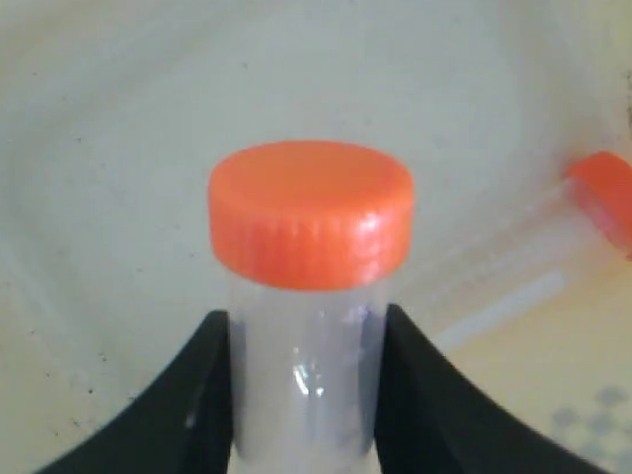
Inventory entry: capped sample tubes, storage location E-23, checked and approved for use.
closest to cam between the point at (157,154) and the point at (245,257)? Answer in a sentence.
The point at (245,257) is nearer.
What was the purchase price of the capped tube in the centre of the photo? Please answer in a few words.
The photo cannot show that.
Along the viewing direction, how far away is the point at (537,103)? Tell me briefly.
Estimated at 189 millimeters.
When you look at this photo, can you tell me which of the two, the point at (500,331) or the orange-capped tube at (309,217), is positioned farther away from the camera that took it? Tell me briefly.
Looks like the point at (500,331).
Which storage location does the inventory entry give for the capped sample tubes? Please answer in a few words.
Location E-23.
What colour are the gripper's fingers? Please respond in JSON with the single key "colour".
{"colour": "black"}
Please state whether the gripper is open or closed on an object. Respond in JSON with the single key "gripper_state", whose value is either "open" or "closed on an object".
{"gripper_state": "closed on an object"}
